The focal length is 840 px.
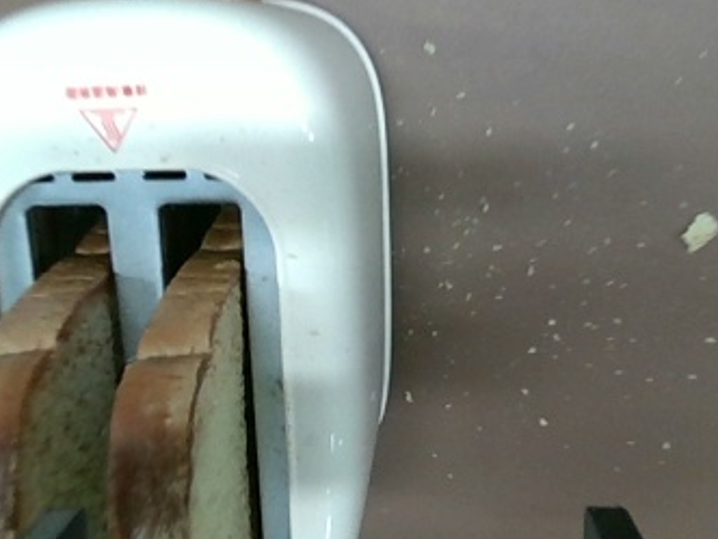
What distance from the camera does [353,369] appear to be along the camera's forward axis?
10.79 inches

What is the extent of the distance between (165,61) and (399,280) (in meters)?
0.206

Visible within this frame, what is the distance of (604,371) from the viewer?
0.425 metres

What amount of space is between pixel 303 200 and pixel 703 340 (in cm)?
25.8

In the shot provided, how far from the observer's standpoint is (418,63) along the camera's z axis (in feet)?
1.281

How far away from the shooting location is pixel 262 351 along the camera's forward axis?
265mm

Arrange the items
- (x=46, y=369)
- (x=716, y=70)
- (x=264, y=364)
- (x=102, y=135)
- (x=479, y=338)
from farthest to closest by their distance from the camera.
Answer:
(x=479, y=338)
(x=716, y=70)
(x=264, y=364)
(x=102, y=135)
(x=46, y=369)

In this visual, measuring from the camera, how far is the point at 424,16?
384 millimetres

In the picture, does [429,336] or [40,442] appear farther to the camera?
[429,336]

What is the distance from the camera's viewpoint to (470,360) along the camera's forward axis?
0.429 m

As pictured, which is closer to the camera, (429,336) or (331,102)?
(331,102)

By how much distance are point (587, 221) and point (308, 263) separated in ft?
0.648

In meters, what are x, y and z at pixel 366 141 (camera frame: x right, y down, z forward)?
(0.003, -0.048, 0.309)

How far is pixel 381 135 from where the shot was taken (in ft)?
1.240

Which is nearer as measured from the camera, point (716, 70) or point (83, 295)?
point (83, 295)

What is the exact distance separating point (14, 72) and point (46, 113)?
0.015 meters

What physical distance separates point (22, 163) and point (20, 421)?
0.083m

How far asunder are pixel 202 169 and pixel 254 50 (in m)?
0.038

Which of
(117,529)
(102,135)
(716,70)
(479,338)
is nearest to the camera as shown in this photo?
(117,529)

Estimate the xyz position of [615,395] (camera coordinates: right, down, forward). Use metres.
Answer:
(0.131, 0.064, 0.428)

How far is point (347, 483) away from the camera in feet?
0.928

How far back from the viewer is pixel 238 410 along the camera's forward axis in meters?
0.259

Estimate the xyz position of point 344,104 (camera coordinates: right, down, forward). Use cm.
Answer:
(-0.4, -5.4, 27.2)
